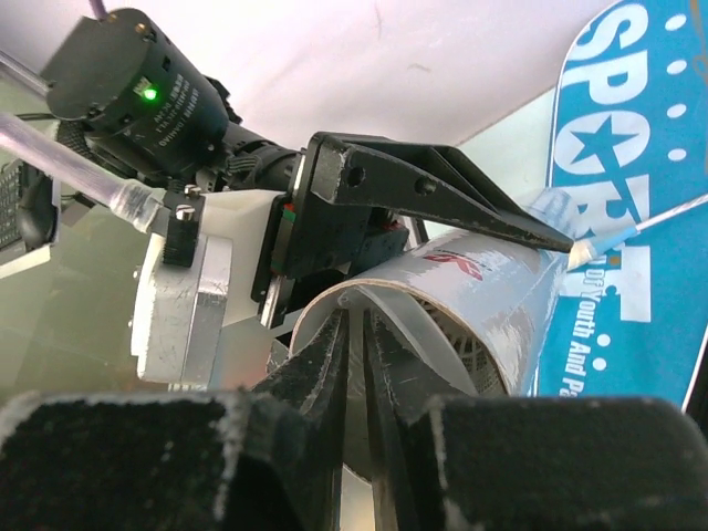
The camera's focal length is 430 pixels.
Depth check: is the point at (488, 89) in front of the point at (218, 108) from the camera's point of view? no
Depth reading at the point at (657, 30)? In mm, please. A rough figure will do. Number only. 537
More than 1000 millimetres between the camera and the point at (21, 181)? no
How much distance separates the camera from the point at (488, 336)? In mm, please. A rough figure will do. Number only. 113
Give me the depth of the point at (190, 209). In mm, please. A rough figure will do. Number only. 126
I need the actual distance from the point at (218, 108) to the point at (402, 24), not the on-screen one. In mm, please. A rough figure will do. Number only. 480
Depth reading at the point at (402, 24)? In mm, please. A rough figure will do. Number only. 592
